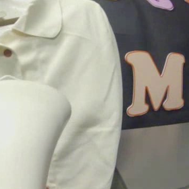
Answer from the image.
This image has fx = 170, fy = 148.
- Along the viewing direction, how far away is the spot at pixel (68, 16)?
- 28.8 cm
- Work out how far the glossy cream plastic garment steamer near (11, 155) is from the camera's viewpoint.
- 8.8 cm
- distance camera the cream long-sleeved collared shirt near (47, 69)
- 27.0 cm
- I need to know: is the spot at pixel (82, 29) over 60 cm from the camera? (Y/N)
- N
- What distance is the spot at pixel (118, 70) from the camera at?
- 30.9 cm
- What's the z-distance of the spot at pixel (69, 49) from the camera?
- 27.9 cm
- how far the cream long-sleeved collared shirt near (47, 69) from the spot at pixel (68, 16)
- 12.8 cm
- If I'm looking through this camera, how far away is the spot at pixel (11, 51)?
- 24.9 cm
